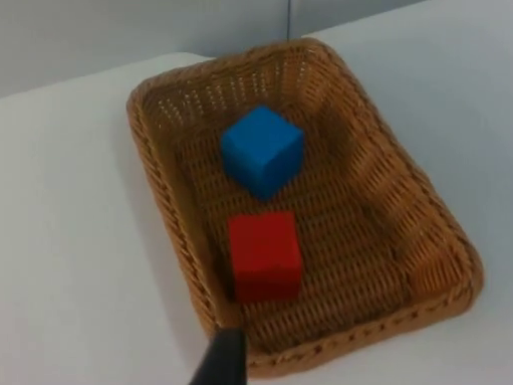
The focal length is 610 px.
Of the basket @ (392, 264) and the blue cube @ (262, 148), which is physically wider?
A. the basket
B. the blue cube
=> A. the basket
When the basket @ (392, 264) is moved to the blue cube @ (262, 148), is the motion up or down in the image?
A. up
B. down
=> A. up
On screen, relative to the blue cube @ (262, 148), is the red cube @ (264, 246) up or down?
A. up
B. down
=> B. down
